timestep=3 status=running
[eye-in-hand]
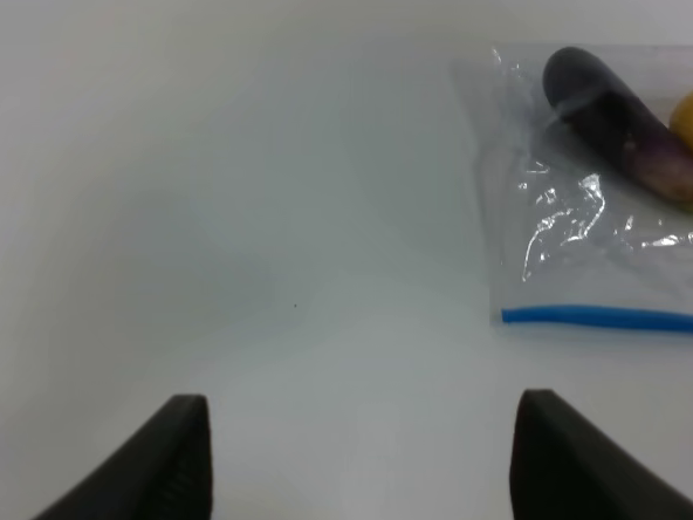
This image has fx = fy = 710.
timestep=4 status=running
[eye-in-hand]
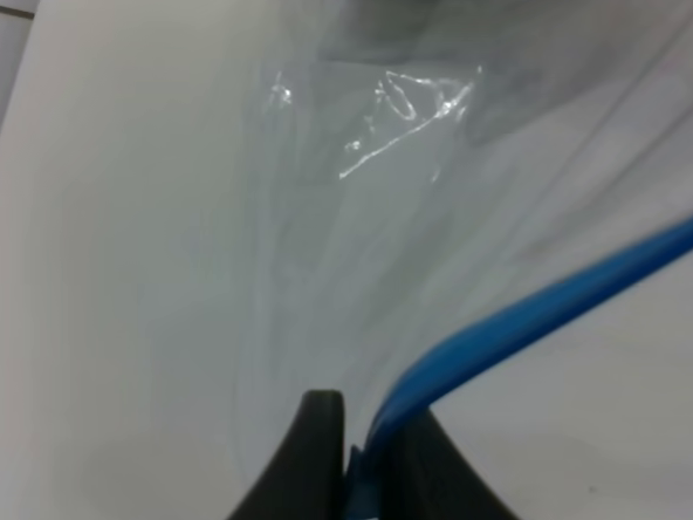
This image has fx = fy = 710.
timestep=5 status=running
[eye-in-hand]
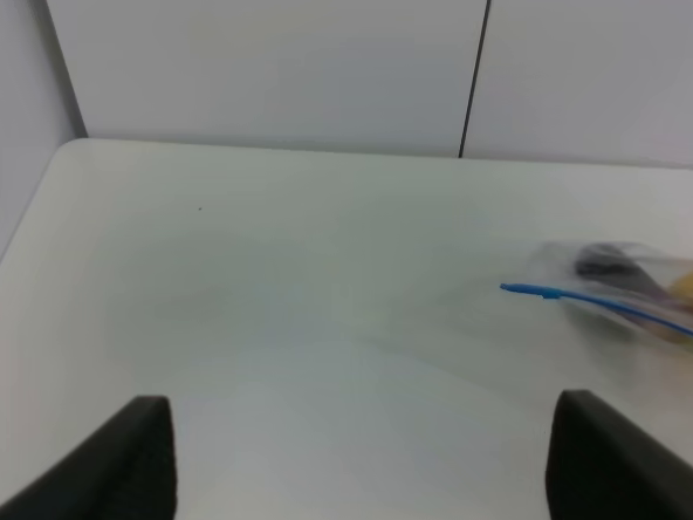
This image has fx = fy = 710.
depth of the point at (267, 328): 569 mm.
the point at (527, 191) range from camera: 687 mm.
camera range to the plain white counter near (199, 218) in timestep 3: 427 mm.
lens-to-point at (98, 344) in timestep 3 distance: 371 mm.
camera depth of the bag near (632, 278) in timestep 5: 594 mm.
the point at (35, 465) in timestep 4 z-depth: 275 mm.
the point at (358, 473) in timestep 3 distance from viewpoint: 334 mm.
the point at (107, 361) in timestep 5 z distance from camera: 546 mm.
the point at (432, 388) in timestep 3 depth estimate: 363 mm.
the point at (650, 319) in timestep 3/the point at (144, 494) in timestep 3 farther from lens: The point at (650, 319) in timestep 3.
